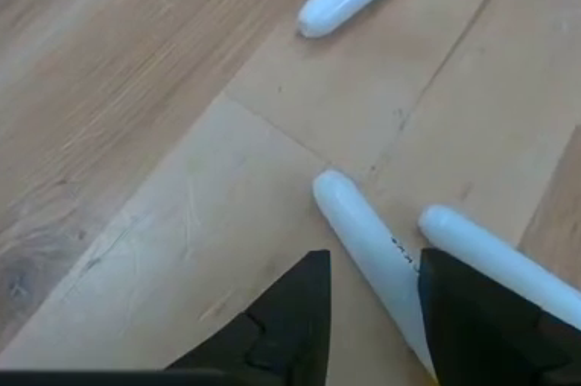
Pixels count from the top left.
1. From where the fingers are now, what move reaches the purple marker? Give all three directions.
right: 18 millimeters / up: 5 millimeters / forward: 12 millimeters
